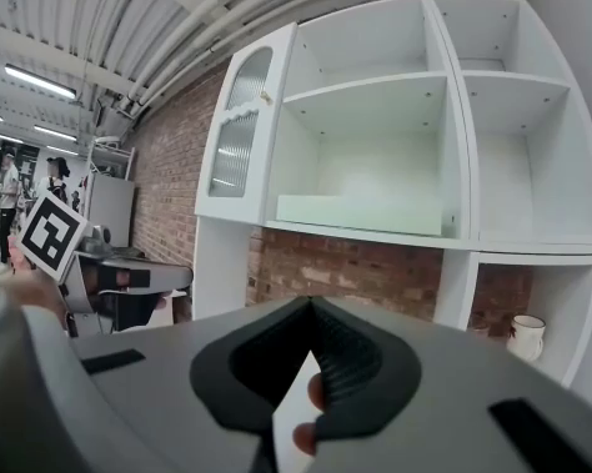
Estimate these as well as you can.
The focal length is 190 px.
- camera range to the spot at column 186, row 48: 0.940 metres.
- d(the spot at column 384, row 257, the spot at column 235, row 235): 0.544 metres.
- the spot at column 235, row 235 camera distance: 0.727 metres.
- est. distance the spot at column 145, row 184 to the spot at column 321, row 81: 2.162 metres.
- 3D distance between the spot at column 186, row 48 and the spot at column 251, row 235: 1.595 metres.
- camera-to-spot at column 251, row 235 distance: 0.878 metres.
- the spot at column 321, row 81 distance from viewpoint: 0.559 metres.
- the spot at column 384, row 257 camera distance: 0.576 metres.
